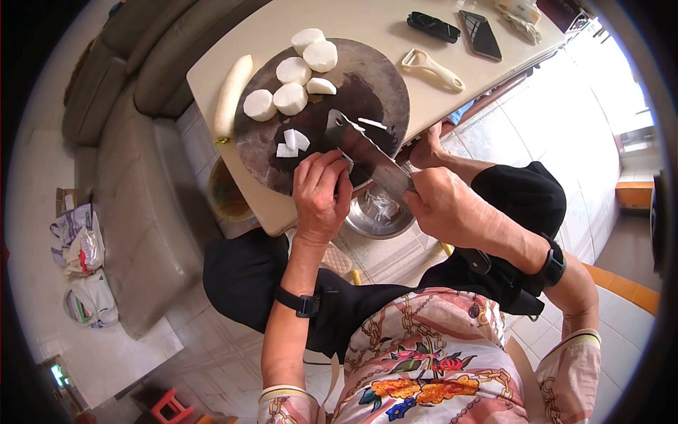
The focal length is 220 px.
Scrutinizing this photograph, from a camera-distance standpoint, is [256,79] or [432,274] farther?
[432,274]

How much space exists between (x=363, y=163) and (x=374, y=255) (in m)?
0.57

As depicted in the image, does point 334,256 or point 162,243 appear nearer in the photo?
point 162,243

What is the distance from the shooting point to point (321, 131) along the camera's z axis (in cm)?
31.7

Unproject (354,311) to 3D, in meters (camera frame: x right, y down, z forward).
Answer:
(0.034, 0.174, 0.407)

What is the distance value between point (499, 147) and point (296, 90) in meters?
0.85

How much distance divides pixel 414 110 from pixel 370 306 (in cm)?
38.4

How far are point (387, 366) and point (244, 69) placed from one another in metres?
0.57

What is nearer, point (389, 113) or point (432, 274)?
point (389, 113)

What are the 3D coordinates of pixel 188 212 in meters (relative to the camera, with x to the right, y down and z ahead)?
(-0.626, -0.046, 0.755)

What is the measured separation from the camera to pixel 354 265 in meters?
0.84

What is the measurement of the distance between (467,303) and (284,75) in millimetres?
510

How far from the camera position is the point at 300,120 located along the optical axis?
0.33m

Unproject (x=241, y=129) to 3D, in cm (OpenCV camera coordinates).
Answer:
(-17.6, -17.2, 34.4)

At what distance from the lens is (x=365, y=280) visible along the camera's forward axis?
2.747ft

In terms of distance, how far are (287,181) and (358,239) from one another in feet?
1.79

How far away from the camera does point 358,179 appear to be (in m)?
0.31

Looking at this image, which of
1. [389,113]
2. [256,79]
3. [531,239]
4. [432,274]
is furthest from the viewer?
[432,274]

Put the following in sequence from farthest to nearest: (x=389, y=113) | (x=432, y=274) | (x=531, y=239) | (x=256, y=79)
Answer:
(x=432, y=274)
(x=256, y=79)
(x=389, y=113)
(x=531, y=239)

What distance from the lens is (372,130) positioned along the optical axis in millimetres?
303

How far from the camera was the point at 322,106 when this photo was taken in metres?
0.32

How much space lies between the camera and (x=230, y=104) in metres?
0.34

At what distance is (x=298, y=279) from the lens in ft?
1.02
